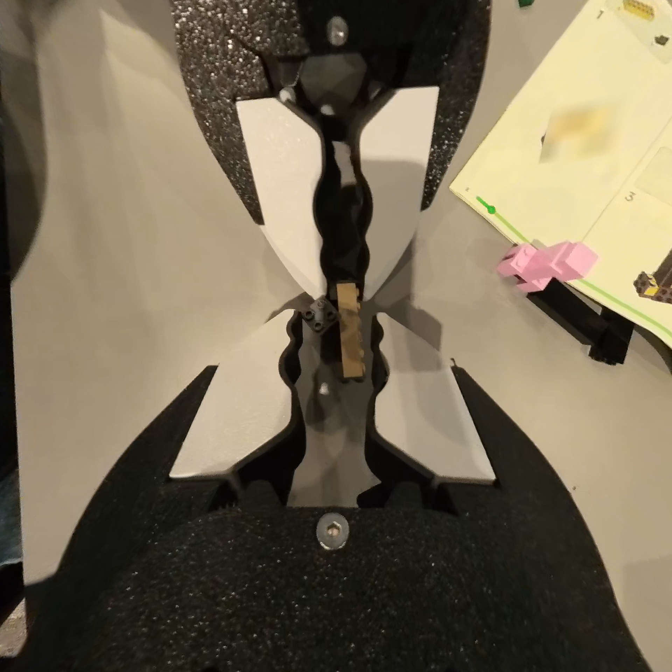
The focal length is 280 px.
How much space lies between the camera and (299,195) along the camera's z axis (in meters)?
0.111

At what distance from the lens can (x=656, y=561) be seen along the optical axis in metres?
0.185

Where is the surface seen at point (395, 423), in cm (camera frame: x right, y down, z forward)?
(1.6, 2.3, 7.4)

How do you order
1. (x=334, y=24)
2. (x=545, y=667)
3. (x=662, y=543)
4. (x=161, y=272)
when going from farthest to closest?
(x=662, y=543)
(x=161, y=272)
(x=334, y=24)
(x=545, y=667)

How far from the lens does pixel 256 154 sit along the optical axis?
10.0 cm

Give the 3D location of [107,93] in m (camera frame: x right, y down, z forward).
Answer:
(-0.123, -0.130, 0.151)

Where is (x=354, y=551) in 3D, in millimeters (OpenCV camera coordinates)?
(3, 36, 47)

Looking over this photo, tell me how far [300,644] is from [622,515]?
249 mm

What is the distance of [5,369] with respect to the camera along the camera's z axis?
0.179 m

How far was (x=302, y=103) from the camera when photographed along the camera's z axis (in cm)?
11.3

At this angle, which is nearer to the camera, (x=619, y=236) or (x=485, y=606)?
(x=485, y=606)

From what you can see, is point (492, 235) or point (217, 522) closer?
point (217, 522)

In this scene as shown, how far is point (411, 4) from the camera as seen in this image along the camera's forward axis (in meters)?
0.078

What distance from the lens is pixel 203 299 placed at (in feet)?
0.519

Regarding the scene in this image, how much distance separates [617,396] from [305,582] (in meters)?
0.229

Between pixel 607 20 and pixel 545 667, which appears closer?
pixel 545 667

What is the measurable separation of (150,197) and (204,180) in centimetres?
3.0

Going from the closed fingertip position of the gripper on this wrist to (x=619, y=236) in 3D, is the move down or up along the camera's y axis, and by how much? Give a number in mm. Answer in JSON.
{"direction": "up", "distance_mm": 51}

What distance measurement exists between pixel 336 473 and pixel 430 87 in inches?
7.15

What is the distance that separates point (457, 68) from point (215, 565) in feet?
0.466

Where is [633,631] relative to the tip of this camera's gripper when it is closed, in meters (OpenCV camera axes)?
(0.195, 0.203, 0.041)

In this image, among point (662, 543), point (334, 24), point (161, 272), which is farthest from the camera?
point (662, 543)

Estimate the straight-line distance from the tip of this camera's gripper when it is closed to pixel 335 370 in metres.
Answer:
0.037

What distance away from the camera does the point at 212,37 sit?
0.080 metres

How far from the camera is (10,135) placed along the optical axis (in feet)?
0.485

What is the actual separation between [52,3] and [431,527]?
0.927 feet

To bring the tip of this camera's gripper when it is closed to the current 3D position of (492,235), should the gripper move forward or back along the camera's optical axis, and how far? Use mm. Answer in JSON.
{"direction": "forward", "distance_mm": 27}
